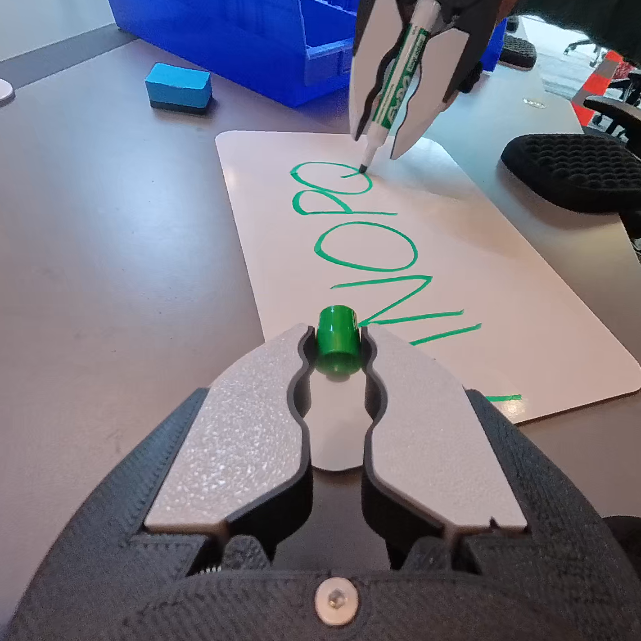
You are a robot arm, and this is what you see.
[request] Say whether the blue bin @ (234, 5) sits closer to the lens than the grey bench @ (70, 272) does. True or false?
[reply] false
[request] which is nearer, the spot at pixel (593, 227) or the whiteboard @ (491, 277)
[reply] whiteboard @ (491, 277)
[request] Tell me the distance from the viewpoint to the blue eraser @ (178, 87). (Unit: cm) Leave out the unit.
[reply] 35.4
